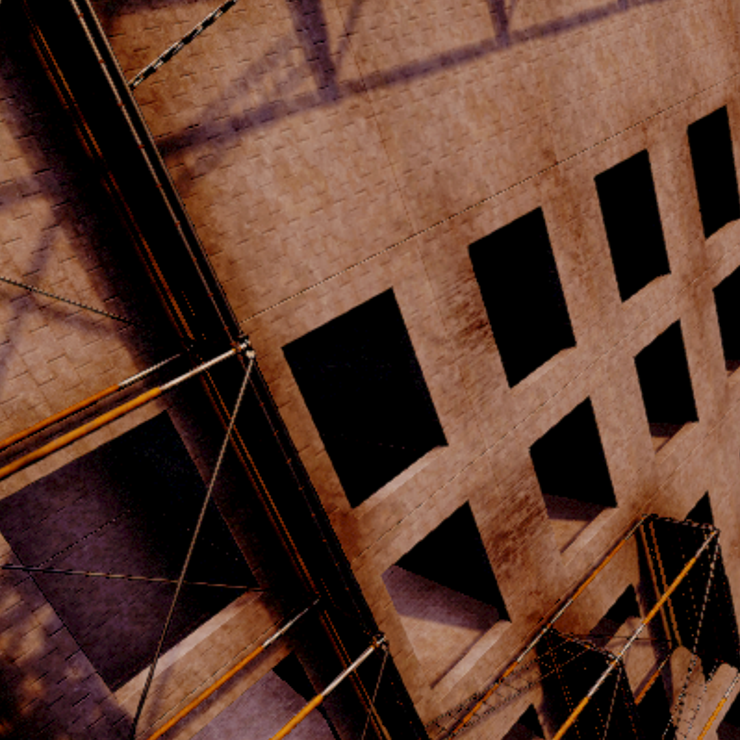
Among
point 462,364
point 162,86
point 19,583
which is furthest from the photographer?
point 462,364

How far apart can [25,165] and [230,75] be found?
2836 millimetres

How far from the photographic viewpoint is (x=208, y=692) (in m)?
7.23

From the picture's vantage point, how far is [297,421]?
8.37m

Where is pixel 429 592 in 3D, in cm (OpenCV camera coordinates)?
(137, 527, 1355)

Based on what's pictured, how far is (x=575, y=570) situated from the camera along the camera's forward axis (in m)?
12.5

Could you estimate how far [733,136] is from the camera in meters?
16.2

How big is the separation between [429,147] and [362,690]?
860cm

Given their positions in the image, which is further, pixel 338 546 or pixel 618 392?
pixel 618 392

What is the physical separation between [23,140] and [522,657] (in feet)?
37.2

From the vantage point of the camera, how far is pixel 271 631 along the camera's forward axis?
26.5 feet

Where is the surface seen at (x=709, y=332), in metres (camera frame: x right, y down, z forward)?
(8.69, -0.86, 15.79)

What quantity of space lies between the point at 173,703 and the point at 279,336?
503 centimetres

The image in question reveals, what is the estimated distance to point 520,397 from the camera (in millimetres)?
11301

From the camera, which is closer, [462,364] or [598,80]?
[462,364]

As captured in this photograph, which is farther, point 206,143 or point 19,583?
point 206,143

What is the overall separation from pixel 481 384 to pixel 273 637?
18.1 ft

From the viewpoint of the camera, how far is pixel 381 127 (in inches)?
365

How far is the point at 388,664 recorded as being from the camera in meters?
7.38

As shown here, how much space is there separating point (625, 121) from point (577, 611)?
411 inches

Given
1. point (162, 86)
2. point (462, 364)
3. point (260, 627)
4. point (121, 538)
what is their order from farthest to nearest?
point (121, 538), point (462, 364), point (260, 627), point (162, 86)

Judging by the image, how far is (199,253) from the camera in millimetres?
5860

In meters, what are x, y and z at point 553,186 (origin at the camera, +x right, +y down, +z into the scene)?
(3.45, -3.41, 11.80)
